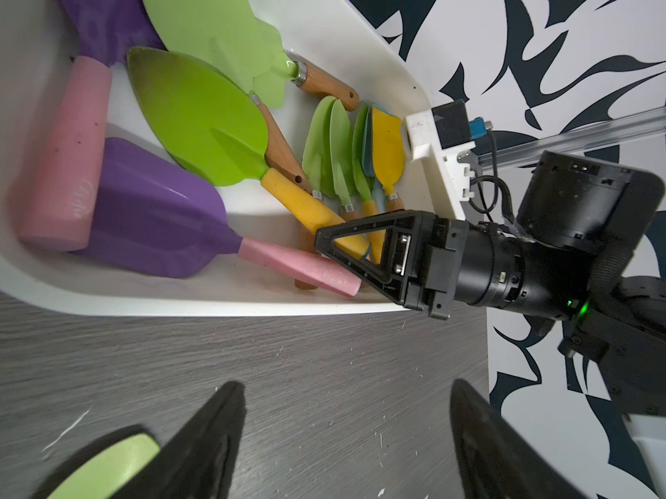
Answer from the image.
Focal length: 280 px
Question: If the storage box at 20,58 were knocked straight sideways toward the farther of the photo's left and right edges, which edge would it head for, right or left?
Options: left | right
Answer: right

Question: In photo terms, if a rope tied to the pink handle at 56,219 is pulled leftwards, does the pink handle move toward the centre or away from the centre?
Options: away from the centre | toward the centre
Answer: away from the centre

Question: If the gripper pulled the pink handle sideways toward itself, which way would the pink handle slide, right or left, from the camera's view?
Options: right | left
Answer: right

